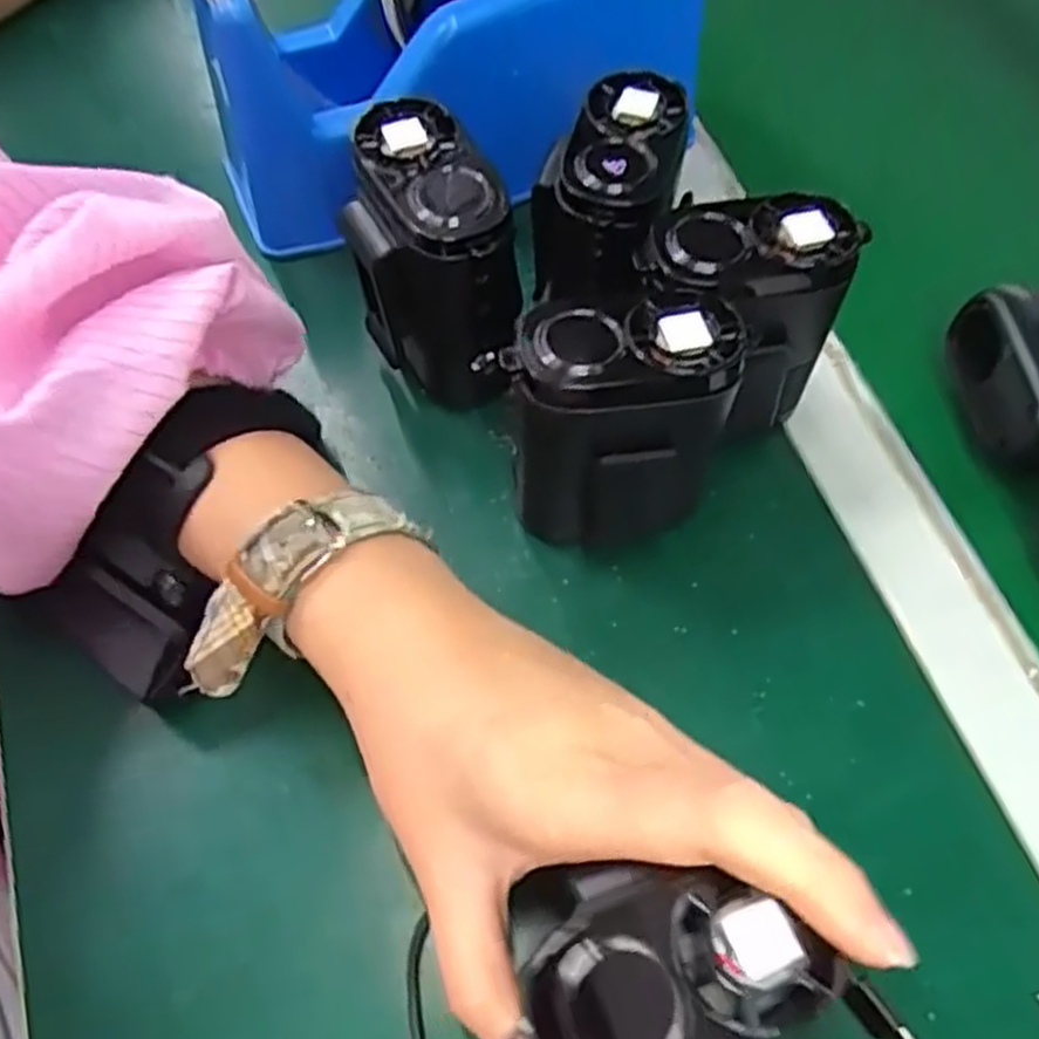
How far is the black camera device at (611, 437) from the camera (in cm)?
28.8
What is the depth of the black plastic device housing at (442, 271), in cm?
31.4
